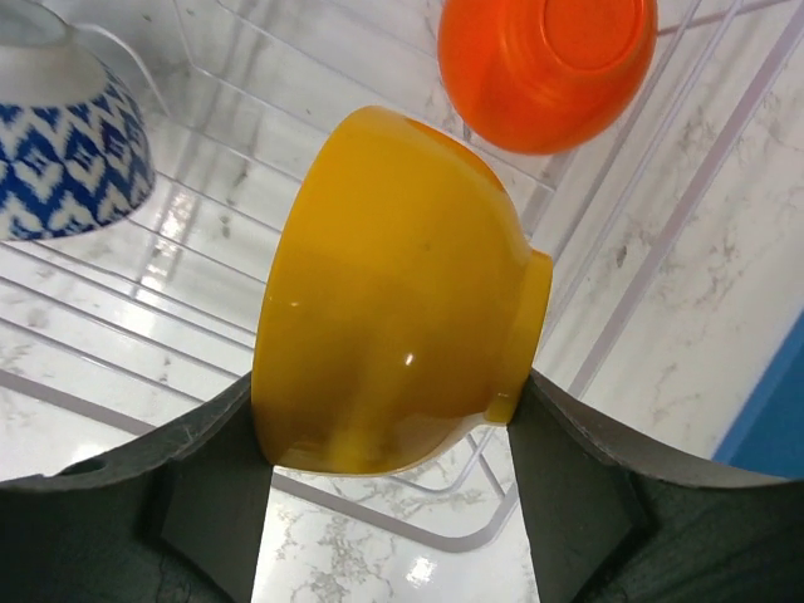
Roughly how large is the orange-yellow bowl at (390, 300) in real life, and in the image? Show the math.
True span ≈ 8.8 cm
Edge pixels: (359, 475), (449, 136)
Apparent span = √((449 - 359)² + (475 - 136)²) = 351 px
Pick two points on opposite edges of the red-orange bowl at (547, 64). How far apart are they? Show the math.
True span ≈ 9.6 cm
Edge pixels: (442, 77), (643, 77)
Apparent span = 643 - 442 = 201 px
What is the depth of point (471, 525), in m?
0.362
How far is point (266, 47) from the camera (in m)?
0.270
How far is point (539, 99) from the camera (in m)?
0.225
